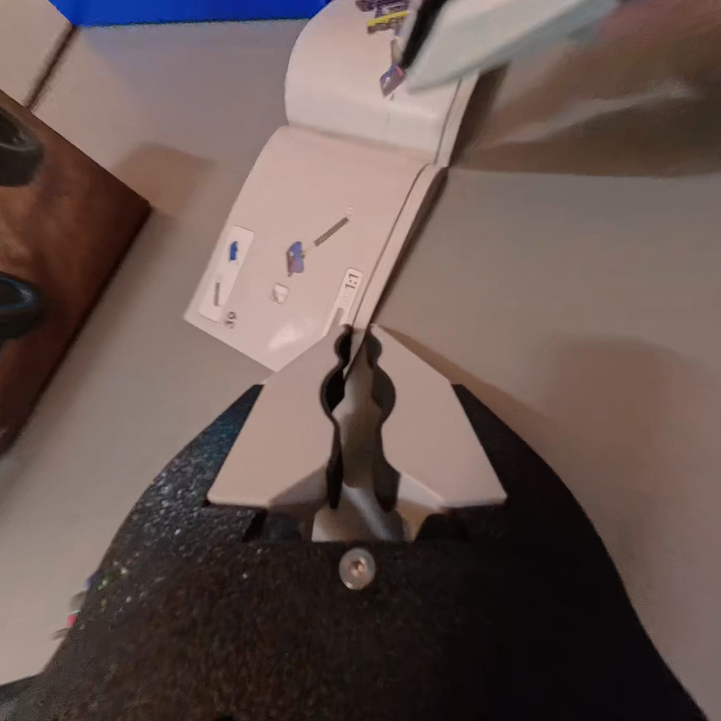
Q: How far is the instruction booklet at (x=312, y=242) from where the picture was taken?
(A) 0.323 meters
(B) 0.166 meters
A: B
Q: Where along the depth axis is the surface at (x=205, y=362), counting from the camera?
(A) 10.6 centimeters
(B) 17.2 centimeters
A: B
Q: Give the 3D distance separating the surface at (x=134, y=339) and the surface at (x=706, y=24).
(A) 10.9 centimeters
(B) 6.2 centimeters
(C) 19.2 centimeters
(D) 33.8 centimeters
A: D
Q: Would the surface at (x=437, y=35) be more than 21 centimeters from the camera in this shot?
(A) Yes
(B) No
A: B
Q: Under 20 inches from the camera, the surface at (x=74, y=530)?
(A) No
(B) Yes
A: B
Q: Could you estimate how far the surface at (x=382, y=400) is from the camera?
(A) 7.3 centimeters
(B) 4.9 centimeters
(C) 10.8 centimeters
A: C
